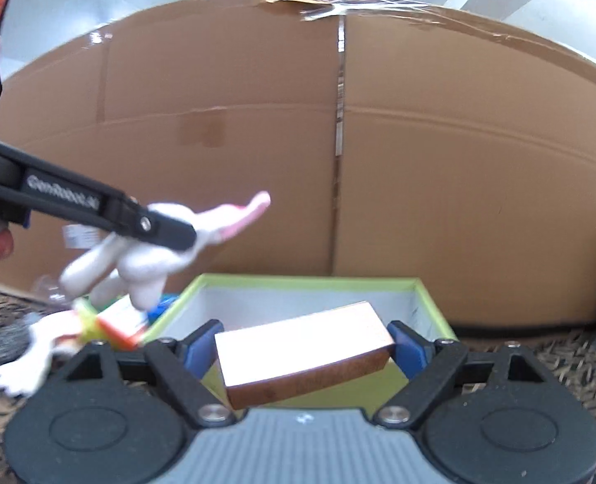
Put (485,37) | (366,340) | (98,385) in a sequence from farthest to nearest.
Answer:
1. (485,37)
2. (366,340)
3. (98,385)

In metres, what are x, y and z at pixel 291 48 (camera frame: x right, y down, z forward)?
(-0.009, -0.246, 0.332)

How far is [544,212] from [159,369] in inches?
19.63

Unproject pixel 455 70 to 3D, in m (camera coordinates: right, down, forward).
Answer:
(0.206, -0.228, 0.316)

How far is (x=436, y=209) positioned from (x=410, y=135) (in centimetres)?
10.2

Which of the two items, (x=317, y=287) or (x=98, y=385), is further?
(x=317, y=287)

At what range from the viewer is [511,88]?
1.016 feet

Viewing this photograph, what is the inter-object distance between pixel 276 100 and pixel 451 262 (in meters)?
0.32

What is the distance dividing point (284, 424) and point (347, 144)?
351 millimetres

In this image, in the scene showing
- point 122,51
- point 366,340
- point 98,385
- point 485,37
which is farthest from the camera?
point 122,51

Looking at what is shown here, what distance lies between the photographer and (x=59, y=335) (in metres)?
0.29

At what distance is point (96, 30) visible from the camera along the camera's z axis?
0.33 m

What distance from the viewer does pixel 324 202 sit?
387 millimetres

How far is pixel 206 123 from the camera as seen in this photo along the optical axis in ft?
1.20

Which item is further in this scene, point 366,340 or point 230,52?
point 230,52

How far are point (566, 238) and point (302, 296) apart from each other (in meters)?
0.44

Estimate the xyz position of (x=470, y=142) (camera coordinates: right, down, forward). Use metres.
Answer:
(0.225, -0.132, 0.340)

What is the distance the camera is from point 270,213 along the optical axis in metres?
0.40

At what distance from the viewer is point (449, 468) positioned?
3.5 centimetres

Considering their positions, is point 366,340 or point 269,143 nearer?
point 366,340

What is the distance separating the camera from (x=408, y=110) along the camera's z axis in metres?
0.34

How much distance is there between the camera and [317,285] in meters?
0.39

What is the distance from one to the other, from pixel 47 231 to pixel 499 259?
2.505 ft
